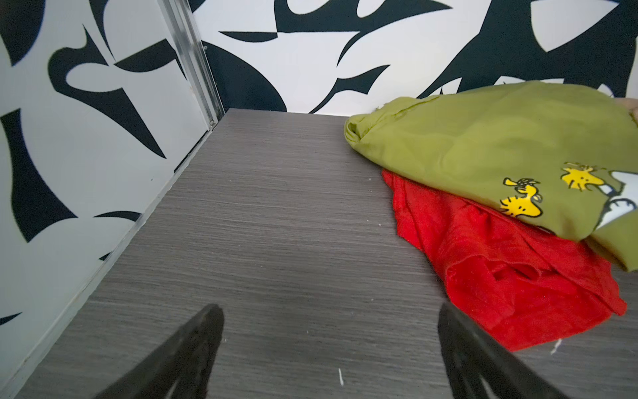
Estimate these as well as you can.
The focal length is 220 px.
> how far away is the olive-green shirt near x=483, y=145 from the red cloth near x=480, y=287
Just about 6.0 in.
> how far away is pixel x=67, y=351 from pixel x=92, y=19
Just about 12.9 in.
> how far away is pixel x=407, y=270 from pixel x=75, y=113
Just about 15.8 in.
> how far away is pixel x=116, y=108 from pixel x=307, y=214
Just about 11.3 in.
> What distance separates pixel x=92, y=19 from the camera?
About 10.2 in.
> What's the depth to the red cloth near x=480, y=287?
7.7 in, roughly.
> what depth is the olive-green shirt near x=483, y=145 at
Looks like 10.2 in.
